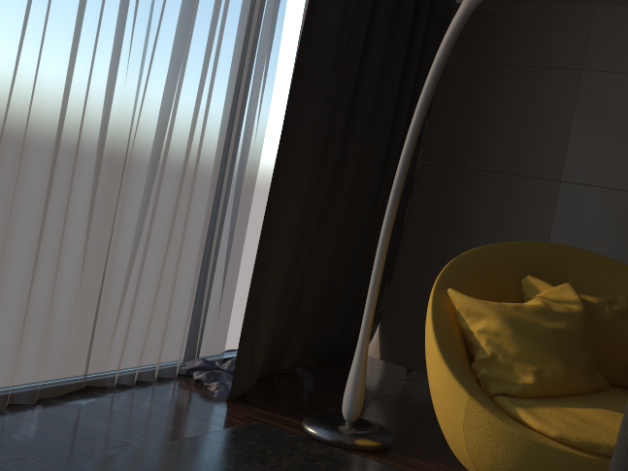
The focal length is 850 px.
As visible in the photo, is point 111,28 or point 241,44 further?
point 241,44

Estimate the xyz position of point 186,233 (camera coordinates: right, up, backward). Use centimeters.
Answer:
(-61, 1, -418)

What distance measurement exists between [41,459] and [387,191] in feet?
9.93

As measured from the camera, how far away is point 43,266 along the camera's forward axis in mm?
3336

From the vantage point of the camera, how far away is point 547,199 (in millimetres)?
5189

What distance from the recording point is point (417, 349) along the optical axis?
5696 mm

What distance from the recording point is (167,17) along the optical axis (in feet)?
12.2

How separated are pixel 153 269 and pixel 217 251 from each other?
0.55 m

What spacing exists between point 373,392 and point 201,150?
1683 mm

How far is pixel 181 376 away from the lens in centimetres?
434

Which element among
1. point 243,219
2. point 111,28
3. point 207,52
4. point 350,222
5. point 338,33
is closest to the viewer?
point 111,28

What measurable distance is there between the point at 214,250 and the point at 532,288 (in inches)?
65.9

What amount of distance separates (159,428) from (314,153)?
5.14 ft

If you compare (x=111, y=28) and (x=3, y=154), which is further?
(x=111, y=28)

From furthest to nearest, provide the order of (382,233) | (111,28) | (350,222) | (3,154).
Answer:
(350,222) → (382,233) → (111,28) → (3,154)

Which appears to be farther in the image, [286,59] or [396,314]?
[396,314]

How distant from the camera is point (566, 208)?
511 centimetres

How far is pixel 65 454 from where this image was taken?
2902 millimetres

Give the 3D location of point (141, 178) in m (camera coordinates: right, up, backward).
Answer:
(-0.74, 0.25, -3.73)

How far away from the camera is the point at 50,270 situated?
3.35 m

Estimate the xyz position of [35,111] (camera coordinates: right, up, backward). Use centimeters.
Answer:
(-101, 45, -318)

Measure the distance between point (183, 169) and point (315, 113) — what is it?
727 millimetres

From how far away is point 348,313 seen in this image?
17.9ft
